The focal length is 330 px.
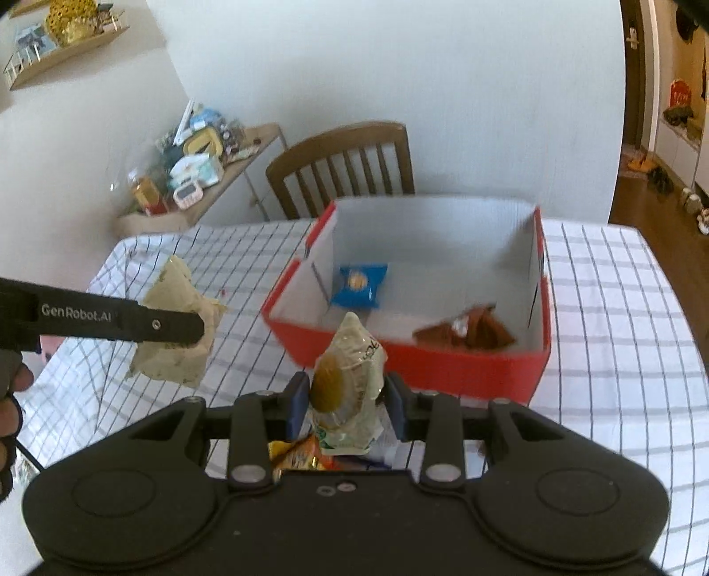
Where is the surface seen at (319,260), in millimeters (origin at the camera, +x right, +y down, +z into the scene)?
(-38, -54, 430)

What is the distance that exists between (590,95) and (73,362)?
164.2 cm

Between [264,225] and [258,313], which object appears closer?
[258,313]

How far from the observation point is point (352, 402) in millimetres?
127

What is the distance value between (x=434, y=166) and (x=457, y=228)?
0.84m

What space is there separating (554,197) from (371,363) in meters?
1.29

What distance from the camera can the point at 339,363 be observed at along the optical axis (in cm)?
13.1

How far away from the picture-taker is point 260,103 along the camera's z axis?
105.8cm

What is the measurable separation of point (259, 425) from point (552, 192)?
4.382ft

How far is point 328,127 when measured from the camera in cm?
109.7

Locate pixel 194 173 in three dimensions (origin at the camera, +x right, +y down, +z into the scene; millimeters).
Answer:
(-454, -379, 848)

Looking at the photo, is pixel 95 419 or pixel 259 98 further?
pixel 259 98

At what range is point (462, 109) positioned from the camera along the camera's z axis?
36.19 inches

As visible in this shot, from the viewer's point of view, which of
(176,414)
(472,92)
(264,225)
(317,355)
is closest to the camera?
(176,414)

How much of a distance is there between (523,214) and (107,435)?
701 mm

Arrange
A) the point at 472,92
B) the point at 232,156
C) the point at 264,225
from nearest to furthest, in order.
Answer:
the point at 264,225 < the point at 472,92 < the point at 232,156

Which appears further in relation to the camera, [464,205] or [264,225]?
[264,225]

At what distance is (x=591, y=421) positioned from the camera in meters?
0.26

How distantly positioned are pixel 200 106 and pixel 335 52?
0.59 meters

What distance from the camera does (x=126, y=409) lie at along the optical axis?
0.43 metres

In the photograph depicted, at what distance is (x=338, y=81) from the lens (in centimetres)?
94.6

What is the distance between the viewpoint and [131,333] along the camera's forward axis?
0.13 m

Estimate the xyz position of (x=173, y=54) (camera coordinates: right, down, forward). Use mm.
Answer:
(-695, -987, 895)
